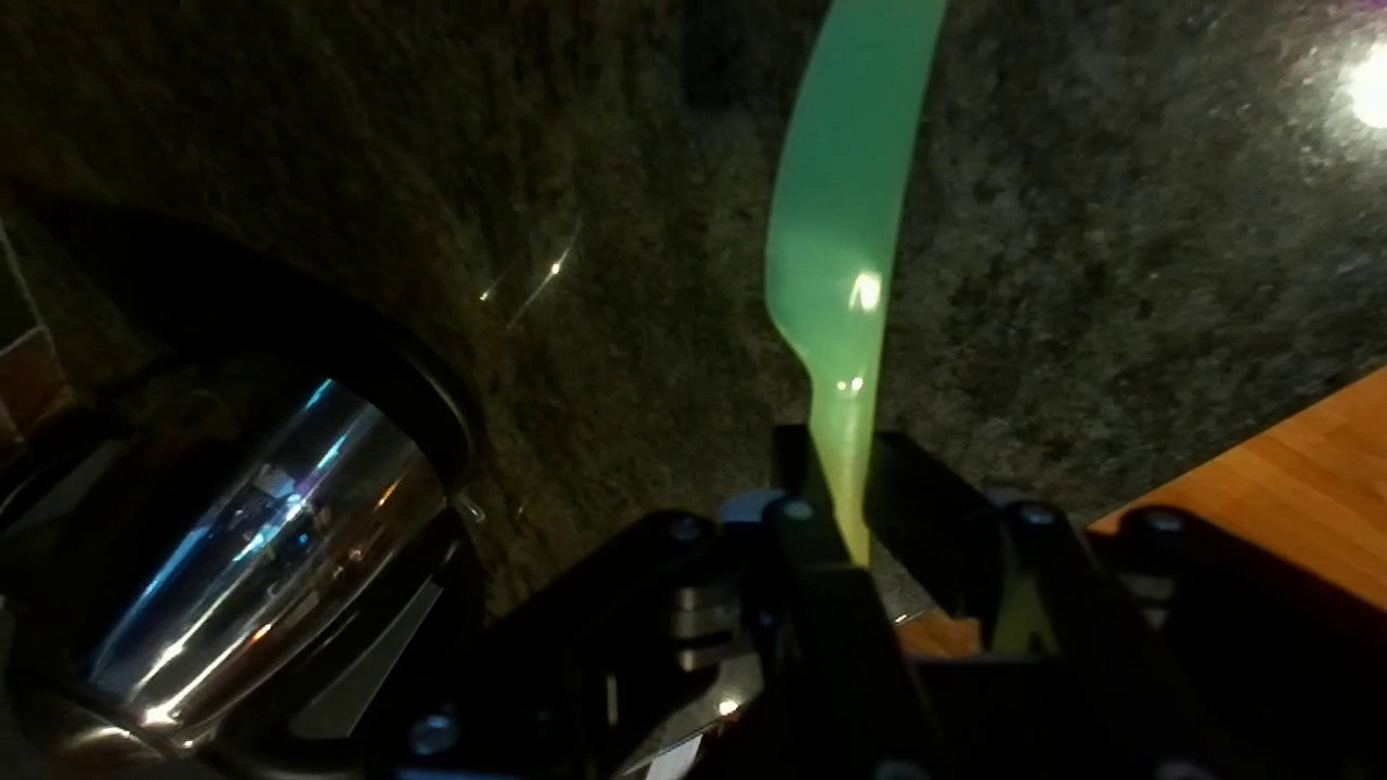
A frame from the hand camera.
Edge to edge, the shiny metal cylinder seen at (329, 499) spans 8.5 cm.
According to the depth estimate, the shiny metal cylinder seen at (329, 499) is 41.9 cm from the camera.
